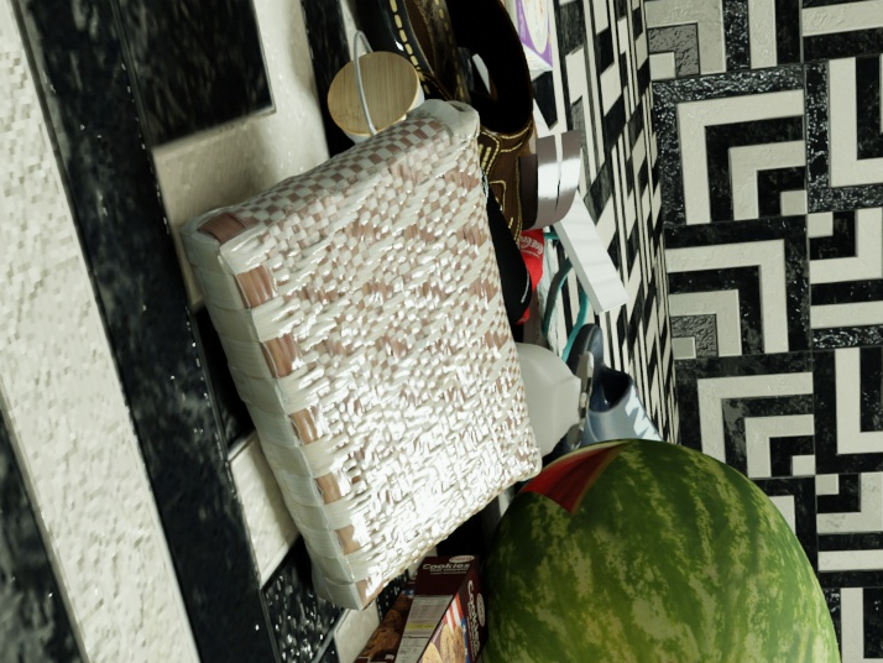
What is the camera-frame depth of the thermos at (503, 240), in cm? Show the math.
Opposite edges: (338, 73), (530, 294)
Physical size across the line of sight ≈ 15.3 cm
Size in the image = √((530 - 338)² + (294 - 73)²) = 293 px
Focal length ≈ 1130 px
Depth = focal length × physical size / size in the image = 1130 × 15.3 / 293 = 59.0 cm
